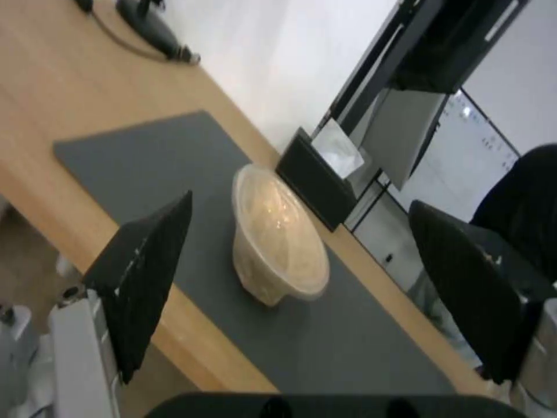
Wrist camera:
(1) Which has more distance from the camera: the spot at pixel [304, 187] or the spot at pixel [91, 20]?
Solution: The spot at pixel [304, 187]
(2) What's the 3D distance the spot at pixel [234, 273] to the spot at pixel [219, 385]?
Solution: 11.5 cm
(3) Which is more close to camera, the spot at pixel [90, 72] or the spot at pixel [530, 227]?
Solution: The spot at pixel [90, 72]
